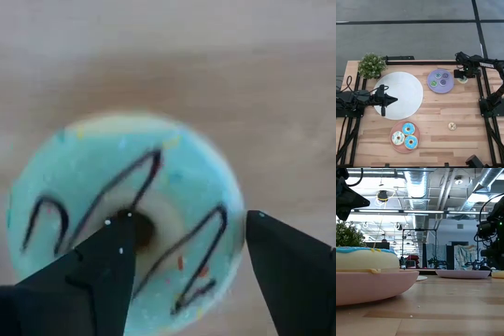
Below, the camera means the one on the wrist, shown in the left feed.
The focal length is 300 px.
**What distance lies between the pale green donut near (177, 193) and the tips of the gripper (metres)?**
That's about 0.018 m.

